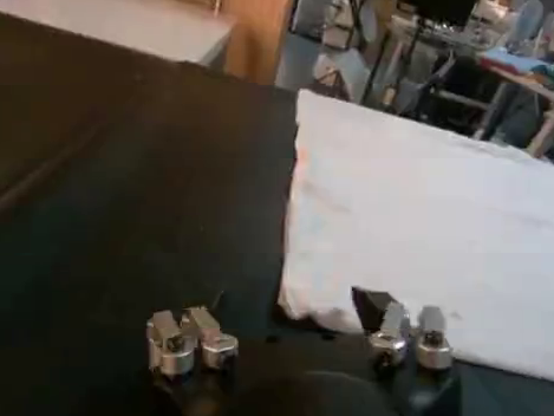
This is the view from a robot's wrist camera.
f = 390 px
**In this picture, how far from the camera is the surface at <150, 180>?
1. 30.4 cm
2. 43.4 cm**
1

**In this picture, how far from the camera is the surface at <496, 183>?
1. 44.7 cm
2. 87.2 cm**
1

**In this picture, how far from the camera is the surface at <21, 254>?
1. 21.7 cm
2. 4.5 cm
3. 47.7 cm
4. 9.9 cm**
1

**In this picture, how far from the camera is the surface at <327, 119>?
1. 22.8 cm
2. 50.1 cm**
2

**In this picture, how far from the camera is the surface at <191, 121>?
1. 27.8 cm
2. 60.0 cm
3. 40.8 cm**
3

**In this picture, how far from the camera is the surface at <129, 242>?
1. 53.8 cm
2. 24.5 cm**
2

